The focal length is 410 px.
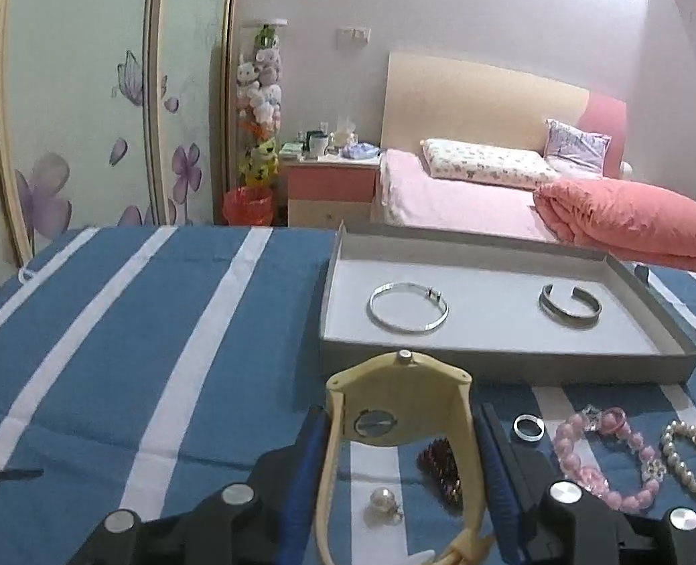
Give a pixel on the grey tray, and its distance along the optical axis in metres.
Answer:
[504, 363], 0.261 metres

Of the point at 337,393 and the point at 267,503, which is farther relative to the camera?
the point at 337,393

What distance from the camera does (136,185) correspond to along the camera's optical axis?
4.403ft

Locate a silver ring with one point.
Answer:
[528,428]

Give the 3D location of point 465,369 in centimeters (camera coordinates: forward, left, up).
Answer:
(26.6, -7.9, -5.8)

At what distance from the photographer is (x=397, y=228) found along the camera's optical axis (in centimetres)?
43.7

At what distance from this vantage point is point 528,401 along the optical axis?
260mm

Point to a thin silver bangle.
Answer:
(408, 308)

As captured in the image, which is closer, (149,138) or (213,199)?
(149,138)

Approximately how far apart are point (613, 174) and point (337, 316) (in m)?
2.47

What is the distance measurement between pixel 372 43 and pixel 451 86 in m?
0.49

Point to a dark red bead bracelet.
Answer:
(441, 472)

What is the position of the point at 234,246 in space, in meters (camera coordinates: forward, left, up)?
(0.457, 0.130, 0.042)

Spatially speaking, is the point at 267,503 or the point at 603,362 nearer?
the point at 267,503

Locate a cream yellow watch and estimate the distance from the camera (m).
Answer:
[397, 408], 0.128 m

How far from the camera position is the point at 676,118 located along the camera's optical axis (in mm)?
1953

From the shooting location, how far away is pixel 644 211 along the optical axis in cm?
109.1

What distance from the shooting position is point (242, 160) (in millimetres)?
2142

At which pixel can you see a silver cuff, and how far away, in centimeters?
(570,305), 37.6 centimeters

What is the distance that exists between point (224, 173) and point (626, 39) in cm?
256.7

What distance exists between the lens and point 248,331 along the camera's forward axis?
12.70 inches

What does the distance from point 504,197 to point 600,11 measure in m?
1.49

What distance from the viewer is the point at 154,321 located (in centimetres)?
32.9
